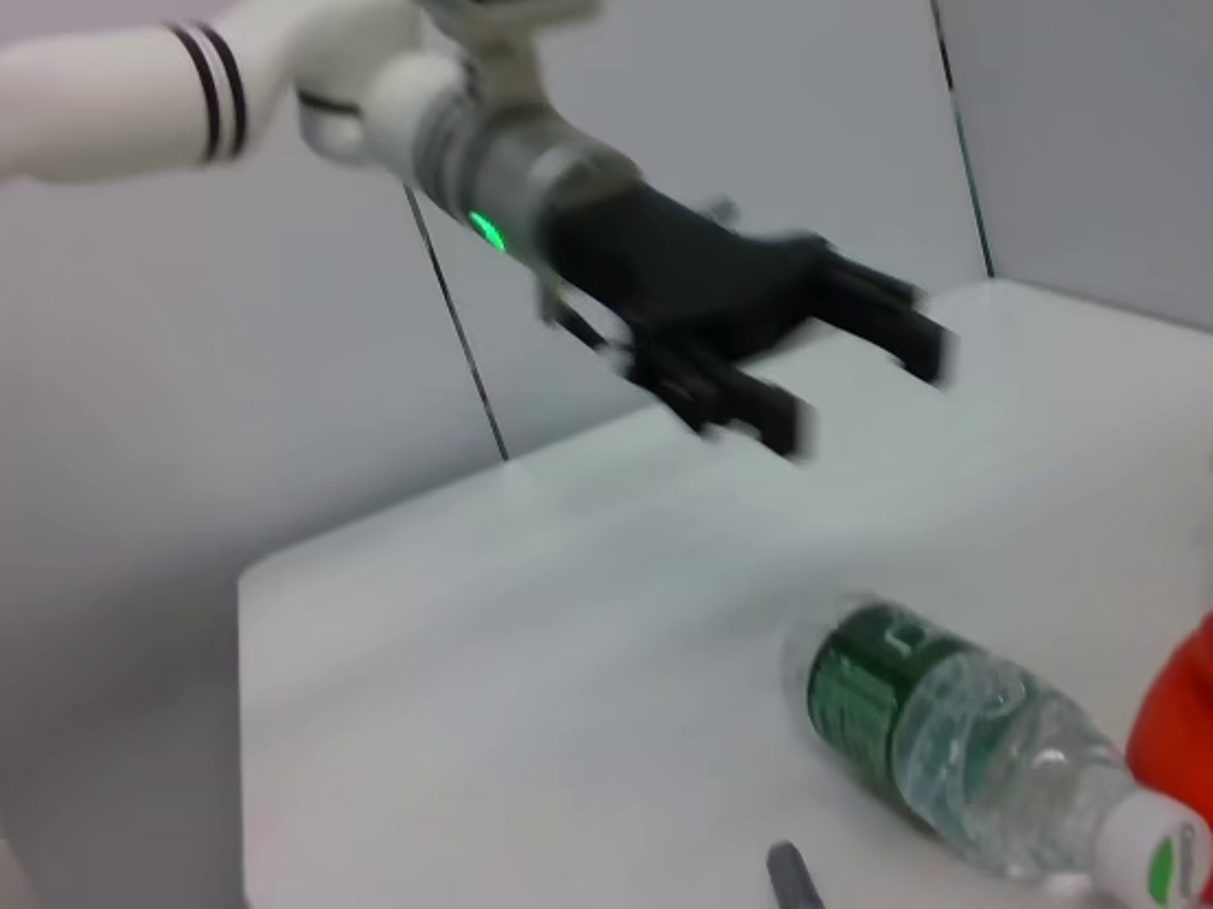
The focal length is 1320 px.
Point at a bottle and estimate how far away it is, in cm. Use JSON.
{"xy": [946, 728], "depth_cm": 43.6}
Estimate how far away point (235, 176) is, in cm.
85.6
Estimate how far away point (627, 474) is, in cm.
86.3
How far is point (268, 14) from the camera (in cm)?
55.1
